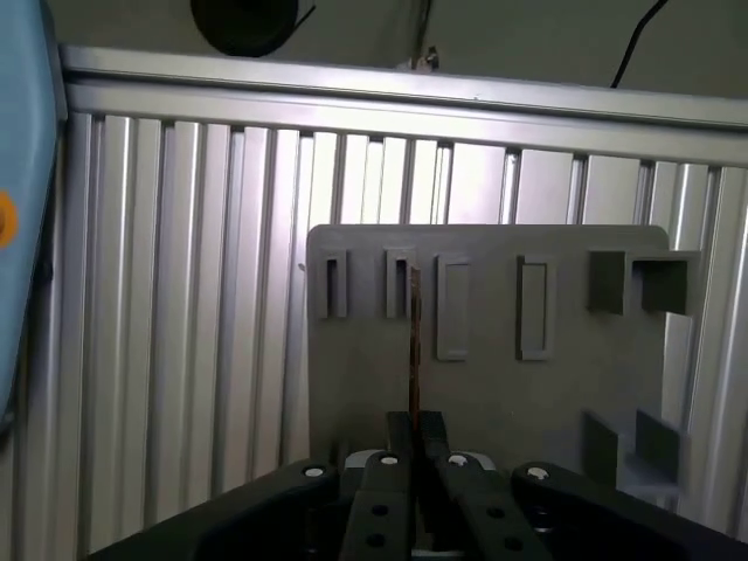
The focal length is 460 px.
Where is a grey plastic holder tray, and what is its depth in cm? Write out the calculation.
Position in the image: (544, 318)
Opposite edges: (309, 348), (662, 348)
Size in the image = 662 - 309 = 353 px
Physical size: about 20.5 cm
Depth = focal length * physical size / size in the image = 460 * 20.5 / 353 = 26.7 cm
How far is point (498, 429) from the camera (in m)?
0.268
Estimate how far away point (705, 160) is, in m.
0.267
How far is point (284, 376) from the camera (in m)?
0.273
